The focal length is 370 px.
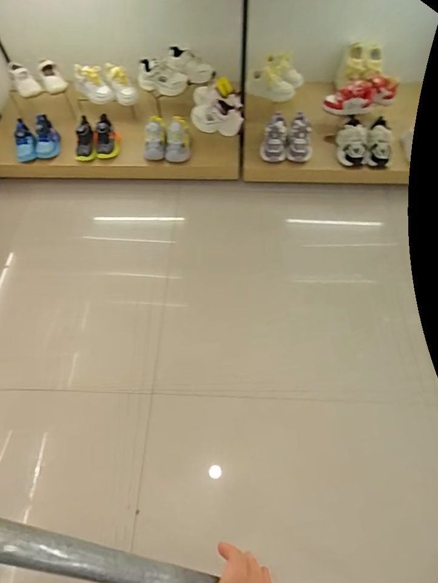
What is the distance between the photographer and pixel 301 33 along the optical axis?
1.272 metres

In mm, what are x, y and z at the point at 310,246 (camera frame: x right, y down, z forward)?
(508, -252, 2072)

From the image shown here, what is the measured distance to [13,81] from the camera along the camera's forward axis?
143.1 centimetres

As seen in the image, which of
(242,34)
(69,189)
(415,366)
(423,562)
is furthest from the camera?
(69,189)

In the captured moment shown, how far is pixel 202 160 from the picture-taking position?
140.0 centimetres

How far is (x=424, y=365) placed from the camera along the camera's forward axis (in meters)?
1.074

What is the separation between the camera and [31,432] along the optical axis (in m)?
1.042

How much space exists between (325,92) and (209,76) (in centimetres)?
43.7

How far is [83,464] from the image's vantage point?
101.7 centimetres

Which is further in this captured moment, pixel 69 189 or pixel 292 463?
pixel 69 189

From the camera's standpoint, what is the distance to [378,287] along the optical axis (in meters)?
2.089

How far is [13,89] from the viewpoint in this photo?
1.444 meters

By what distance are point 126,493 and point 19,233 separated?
112.7 cm

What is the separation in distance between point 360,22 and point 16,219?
146.1cm

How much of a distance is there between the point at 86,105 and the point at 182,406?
1.239 meters

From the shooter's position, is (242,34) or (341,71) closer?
(242,34)

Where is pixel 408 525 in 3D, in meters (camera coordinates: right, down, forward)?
(0.452, 0.557, 0.887)

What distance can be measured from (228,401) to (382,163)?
3.127 ft

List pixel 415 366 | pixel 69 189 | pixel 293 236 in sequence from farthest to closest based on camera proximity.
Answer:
pixel 293 236
pixel 69 189
pixel 415 366

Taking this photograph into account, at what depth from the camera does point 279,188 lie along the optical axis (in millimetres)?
1399

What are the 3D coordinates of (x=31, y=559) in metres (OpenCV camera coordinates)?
(-0.132, 0.189, 0.262)

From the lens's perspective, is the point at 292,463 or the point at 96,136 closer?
the point at 292,463

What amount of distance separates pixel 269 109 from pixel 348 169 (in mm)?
365
